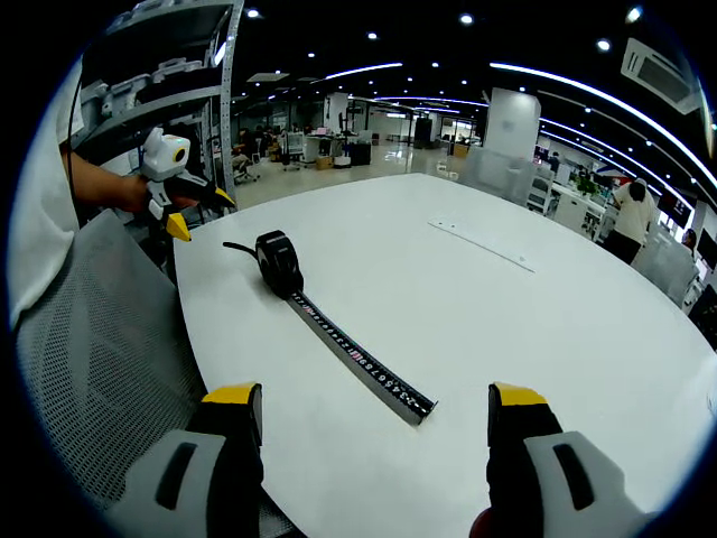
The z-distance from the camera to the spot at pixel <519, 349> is 27.5 cm.
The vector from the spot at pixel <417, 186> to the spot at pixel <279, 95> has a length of 632.2 cm.
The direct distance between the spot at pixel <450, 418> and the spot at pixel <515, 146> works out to 577.0 cm.
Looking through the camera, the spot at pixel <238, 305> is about 31.8 cm away.
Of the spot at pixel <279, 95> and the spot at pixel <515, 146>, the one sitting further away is the spot at pixel <279, 95>.
